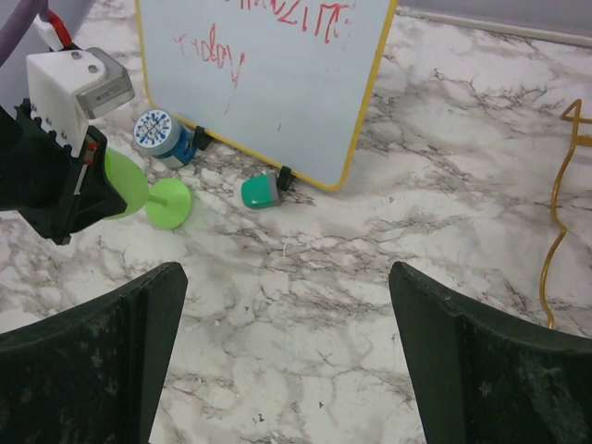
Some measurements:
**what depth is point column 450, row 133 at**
49.6 centimeters.

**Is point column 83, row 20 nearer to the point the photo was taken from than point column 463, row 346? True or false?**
False.

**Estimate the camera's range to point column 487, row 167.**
47.5 centimeters.

